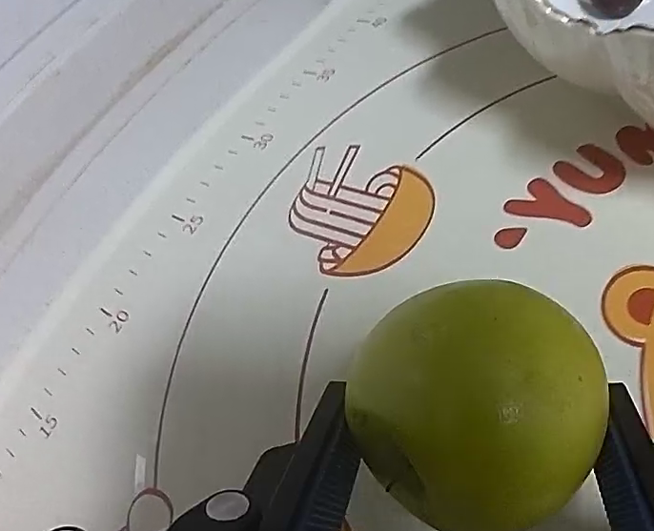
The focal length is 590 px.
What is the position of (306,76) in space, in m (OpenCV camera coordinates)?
(-0.013, -0.092, 0.279)

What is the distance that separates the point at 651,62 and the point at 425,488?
11.4 centimetres

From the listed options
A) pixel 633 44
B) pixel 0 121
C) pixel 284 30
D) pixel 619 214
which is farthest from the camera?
pixel 284 30

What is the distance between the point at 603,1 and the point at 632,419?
0.205m

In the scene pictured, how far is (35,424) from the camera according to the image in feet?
0.660

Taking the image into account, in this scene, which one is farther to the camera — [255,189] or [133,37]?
[133,37]

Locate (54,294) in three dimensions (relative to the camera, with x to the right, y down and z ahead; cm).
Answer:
(-12.3, 1.3, 24.2)

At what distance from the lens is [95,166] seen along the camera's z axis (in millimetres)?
293

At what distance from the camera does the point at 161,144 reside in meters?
0.283

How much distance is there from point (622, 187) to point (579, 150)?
0.080 feet

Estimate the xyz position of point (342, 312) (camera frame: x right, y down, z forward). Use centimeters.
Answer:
(0.5, 1.5, 18.7)

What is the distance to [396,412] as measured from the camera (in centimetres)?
9.2

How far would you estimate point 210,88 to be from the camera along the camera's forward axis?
302 millimetres

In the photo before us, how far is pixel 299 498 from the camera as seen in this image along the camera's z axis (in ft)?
0.278

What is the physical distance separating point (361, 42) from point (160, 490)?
22.7 cm

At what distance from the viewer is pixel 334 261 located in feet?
0.660

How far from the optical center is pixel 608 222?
17.4 centimetres

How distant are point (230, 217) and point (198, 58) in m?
0.147

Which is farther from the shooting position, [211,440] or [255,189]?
[255,189]

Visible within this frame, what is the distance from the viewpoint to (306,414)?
16.9 cm

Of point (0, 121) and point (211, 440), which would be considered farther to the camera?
point (0, 121)

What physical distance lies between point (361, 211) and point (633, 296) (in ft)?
0.326

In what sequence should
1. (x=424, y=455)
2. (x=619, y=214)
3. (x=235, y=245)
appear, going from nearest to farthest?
(x=424, y=455) → (x=619, y=214) → (x=235, y=245)
